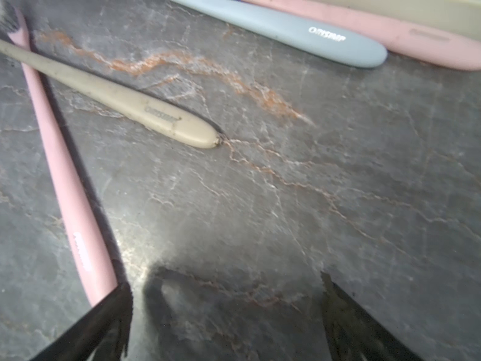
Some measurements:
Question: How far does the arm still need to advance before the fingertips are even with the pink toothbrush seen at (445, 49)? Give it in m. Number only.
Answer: 0.06

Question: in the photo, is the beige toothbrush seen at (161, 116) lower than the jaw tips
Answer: no

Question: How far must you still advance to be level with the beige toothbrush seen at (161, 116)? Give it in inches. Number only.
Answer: 2

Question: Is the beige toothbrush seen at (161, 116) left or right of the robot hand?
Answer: left

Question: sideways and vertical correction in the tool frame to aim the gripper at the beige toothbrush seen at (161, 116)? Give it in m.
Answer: 0.03 to the left and 0.07 up

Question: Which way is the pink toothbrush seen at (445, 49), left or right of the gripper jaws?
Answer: right

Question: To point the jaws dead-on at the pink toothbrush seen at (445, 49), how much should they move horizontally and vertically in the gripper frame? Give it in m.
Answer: 0.11 to the right and 0.10 up

